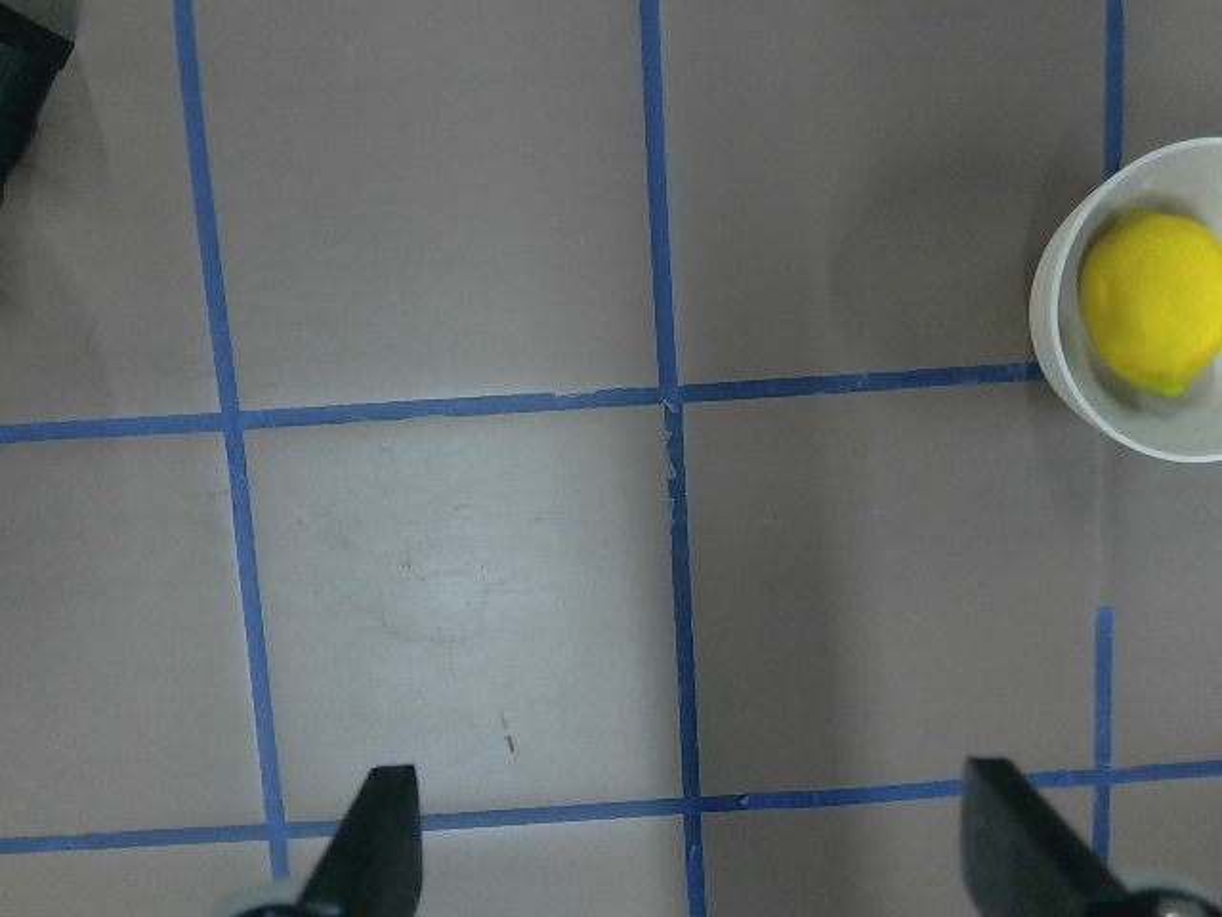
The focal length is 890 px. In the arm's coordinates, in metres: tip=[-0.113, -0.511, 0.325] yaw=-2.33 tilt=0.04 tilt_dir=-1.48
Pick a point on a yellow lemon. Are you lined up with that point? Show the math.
Yellow lemon: pixel (1152, 276)
Where the gripper would land: (629, 515)
Gap right in the image ~ 0.251 m
Gap up in the image ~ 0.119 m
Image right, in the arm's axes = (cos(yaw), sin(yaw)) = (cos(-2.33), sin(-2.33)) = (-0.688, -0.725)
Image up, in the arm's axes = (-sin(yaw), cos(yaw)) = (0.725, -0.688)
Move = gap right * image right + gap up * image up = 0.251 * (-0.688, -0.725) + 0.119 * (0.725, -0.688) = (-0.086, -0.264) m
Target = tip + move = (-0.113, -0.511) + (-0.086, -0.264) = (-0.199, -0.775) m
Length of the move = sqrt((-0.086)**2 + (-0.264)**2) = 0.278 m
Lined up (within 0.02 m)? 0.278 >= 0.02, so no
